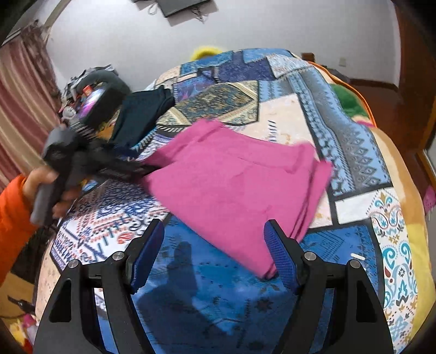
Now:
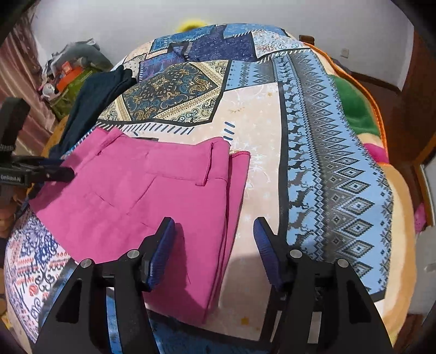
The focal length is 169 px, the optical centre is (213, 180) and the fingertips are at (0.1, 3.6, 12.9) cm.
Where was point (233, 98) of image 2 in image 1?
[268, 106]
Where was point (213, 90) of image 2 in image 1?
[251, 102]
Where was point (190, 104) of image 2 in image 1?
[237, 112]
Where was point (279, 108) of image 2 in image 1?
[301, 109]
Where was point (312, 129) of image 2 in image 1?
[324, 119]
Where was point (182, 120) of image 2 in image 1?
[235, 122]
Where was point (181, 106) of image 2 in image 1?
[231, 113]
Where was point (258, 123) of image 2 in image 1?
[290, 120]
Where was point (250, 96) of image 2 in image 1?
[280, 104]
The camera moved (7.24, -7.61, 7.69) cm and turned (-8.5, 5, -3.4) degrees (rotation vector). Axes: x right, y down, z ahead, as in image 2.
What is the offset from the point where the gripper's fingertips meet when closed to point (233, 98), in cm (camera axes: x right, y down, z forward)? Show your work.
In image 1: (268, 106)
Lens distortion: too large to triangulate
Estimated depth ~ 23.0 cm
Right of the camera ~ 3.0 cm
Down from the camera ~ -12.3 cm
Offset = (right, down, depth) - fingertips = (3.0, -12.3, 23.0) - (0.1, 3.6, 12.9) = (2.9, -15.9, 10.1) cm
Would closing now pinch that exact spot? no
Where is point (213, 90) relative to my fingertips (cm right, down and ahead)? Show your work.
In image 1: (251, 102)
Lens distortion: too large to triangulate
Estimated depth ~ 25.7 cm
Right of the camera ~ 0.0 cm
Down from the camera ~ -15.3 cm
Offset = (right, down, depth) - fingertips = (0.0, -15.3, 25.7) - (0.1, 3.6, 12.9) = (-0.1, -18.9, 12.8) cm
Would closing now pinch that exact spot? no
